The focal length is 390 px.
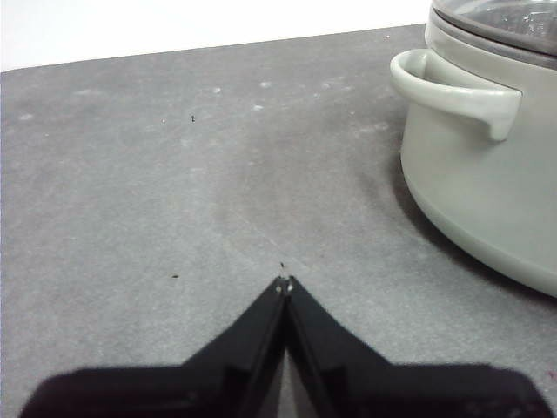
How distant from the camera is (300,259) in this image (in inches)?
10.66

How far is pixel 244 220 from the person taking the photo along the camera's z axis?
307 millimetres

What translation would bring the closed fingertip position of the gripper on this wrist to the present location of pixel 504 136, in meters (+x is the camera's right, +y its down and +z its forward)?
(0.103, -0.061, 0.054)

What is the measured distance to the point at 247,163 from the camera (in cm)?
37.5

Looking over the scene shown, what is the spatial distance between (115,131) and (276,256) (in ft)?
0.926

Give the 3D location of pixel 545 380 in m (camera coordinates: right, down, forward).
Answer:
(0.129, 0.084, 0.195)

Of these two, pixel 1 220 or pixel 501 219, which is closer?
pixel 501 219

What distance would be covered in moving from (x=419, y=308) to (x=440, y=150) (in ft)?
0.306

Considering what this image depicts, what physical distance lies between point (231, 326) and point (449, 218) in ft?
0.597

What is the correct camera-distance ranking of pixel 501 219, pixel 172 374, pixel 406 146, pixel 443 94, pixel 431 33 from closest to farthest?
pixel 172 374, pixel 443 94, pixel 501 219, pixel 431 33, pixel 406 146

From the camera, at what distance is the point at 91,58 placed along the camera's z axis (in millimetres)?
683

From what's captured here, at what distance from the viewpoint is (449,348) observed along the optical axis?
212mm

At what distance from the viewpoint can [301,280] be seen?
0.839 feet

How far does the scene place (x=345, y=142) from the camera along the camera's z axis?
1.296 feet

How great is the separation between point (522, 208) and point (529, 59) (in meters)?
0.070

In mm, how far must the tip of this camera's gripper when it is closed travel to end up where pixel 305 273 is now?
130

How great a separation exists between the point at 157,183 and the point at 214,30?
0.440 m

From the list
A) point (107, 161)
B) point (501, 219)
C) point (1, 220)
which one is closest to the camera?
point (501, 219)

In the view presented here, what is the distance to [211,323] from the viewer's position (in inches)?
9.22

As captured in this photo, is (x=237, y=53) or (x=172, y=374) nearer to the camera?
(x=172, y=374)

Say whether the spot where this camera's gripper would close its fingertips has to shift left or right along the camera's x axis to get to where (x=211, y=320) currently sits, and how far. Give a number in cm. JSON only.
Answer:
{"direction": "left", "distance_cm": 4.4}

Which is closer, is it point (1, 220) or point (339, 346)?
point (339, 346)

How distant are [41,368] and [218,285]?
10.7 centimetres

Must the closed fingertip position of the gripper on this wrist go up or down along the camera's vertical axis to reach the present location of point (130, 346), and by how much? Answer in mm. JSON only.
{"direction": "down", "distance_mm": 51}

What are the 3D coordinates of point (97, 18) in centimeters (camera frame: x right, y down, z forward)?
(-30.6, -31.2, 64.9)

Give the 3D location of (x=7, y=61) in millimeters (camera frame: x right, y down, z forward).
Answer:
(-466, -249, 663)

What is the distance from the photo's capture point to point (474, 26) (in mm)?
190
